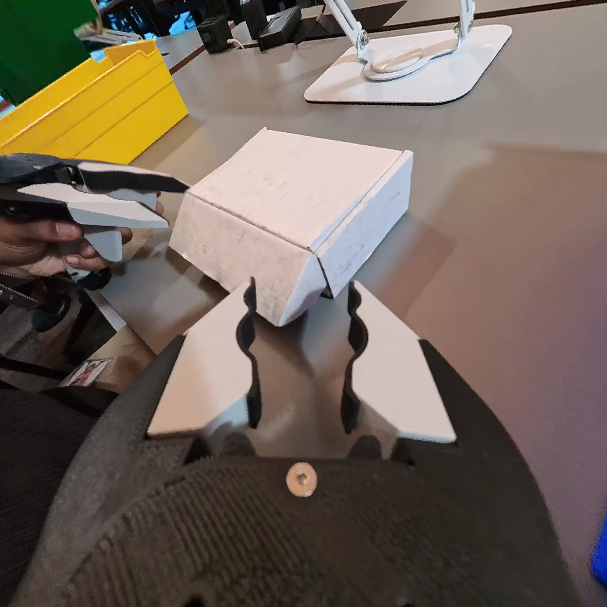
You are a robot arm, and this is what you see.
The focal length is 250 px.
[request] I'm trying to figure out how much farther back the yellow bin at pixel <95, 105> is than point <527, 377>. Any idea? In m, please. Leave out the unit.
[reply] 0.239
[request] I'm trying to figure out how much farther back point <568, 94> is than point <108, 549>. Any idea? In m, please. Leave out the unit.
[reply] 0.191
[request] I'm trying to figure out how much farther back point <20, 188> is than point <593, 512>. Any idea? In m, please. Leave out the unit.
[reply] 0.081
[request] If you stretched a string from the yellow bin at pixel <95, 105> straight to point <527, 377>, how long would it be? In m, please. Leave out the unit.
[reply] 0.596
